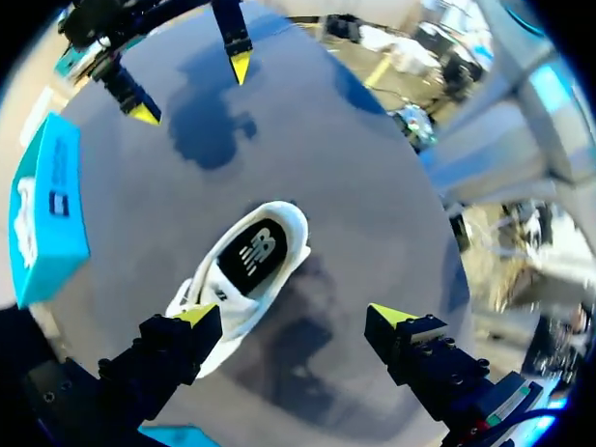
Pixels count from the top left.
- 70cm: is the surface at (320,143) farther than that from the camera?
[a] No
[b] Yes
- a
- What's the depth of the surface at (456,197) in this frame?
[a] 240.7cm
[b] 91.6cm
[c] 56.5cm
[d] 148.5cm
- c
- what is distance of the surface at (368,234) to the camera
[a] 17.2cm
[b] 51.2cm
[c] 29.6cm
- c
